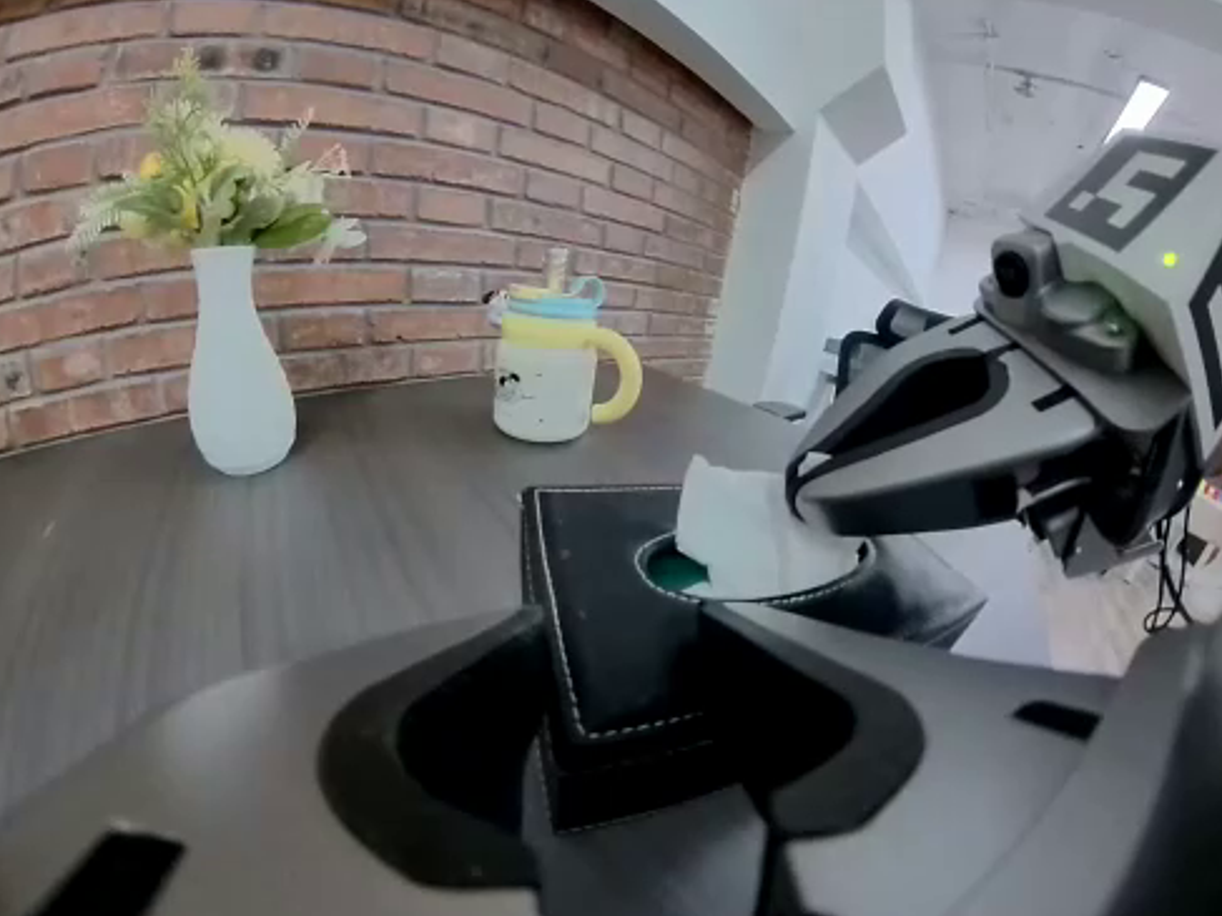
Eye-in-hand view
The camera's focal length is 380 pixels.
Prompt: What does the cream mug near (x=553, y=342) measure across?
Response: 154 mm.

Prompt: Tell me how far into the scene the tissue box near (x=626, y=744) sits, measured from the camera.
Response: 80 mm.

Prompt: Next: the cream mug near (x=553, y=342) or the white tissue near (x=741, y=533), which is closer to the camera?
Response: The white tissue.

